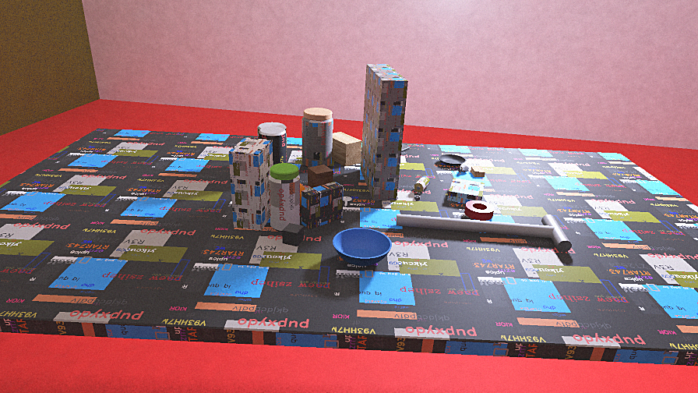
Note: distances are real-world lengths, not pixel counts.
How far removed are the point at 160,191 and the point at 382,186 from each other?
1.682ft

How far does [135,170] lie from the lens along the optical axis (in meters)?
1.19

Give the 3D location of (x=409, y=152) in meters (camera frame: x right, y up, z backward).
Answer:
(0.180, 0.131, -1.406)

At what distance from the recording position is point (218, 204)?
104.1cm

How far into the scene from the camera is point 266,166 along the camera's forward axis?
930 mm

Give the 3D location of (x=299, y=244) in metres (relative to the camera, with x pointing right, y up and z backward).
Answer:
(-0.095, -0.092, -0.904)

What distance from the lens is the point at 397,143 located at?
103.9cm

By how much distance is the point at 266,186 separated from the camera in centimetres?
94.4

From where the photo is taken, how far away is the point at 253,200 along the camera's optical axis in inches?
36.16

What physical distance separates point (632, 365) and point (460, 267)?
135.0cm

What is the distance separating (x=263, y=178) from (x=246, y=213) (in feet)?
0.25

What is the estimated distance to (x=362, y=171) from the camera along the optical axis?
1.23m

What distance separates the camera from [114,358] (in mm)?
1688

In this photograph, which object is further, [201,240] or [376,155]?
[376,155]

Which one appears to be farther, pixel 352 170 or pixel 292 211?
pixel 352 170

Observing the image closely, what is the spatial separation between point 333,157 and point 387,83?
1.243 ft

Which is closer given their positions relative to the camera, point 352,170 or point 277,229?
point 277,229

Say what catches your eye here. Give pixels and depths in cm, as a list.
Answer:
- hammer (491, 227): 96.0 cm
- block (346, 149): 125.9 cm
- box (251, 182): 90.3 cm
